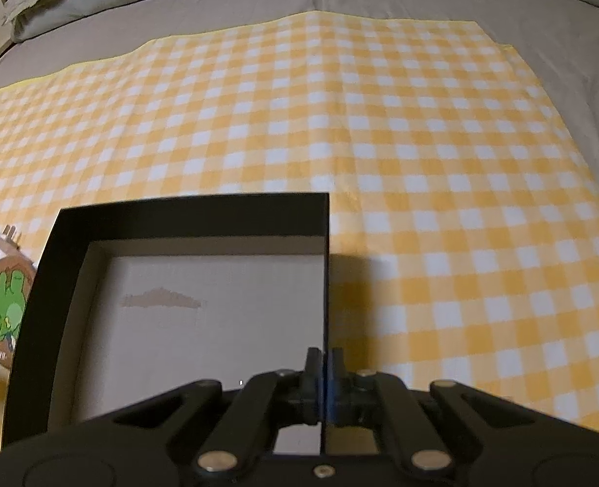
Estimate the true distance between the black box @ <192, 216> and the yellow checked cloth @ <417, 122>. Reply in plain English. My estimate is 0.238 metres.
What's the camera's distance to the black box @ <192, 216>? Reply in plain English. Roughly 0.221 metres.
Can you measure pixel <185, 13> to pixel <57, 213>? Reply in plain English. About 0.462 metres apart.
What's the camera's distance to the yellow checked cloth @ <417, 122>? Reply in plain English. That's 0.335 metres.
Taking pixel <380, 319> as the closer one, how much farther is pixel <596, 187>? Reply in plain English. Roughly 0.037 metres farther from the camera.
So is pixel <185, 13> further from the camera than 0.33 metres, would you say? Yes.
